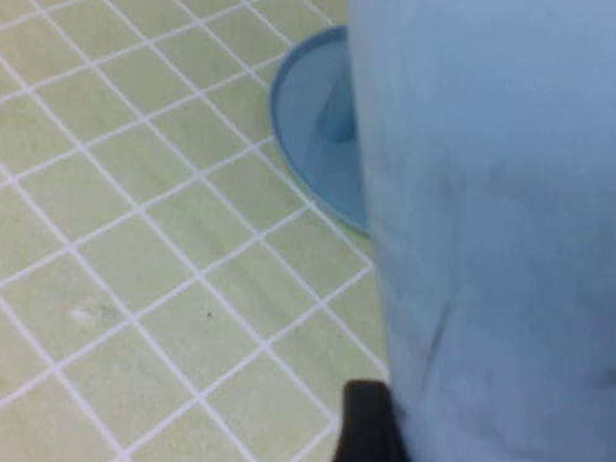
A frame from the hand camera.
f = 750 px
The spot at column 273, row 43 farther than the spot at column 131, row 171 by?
approx. 9.1 centimeters
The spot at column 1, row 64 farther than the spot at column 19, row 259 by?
approx. 6.7 centimeters
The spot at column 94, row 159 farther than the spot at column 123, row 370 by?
approx. 6.3 centimeters
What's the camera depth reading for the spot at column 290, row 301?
approx. 37.8 centimeters
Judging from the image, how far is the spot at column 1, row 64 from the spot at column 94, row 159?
approx. 8.3 centimeters
